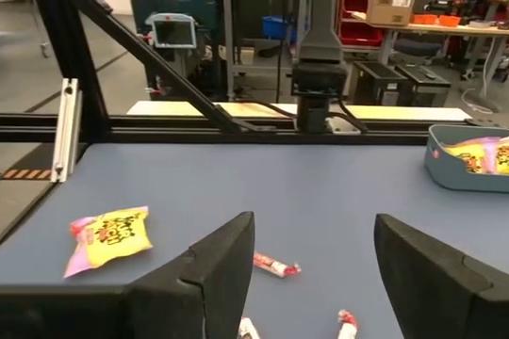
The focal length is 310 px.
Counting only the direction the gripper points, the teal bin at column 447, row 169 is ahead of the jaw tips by 12 inches.
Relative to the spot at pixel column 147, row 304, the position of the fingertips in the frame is higher.
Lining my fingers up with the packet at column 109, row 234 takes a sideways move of 8 inches left.
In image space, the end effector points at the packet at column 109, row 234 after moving down.
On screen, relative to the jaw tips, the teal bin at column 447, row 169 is higher.
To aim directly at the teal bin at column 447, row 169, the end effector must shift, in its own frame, down.
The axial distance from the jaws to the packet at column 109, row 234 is 7 inches.
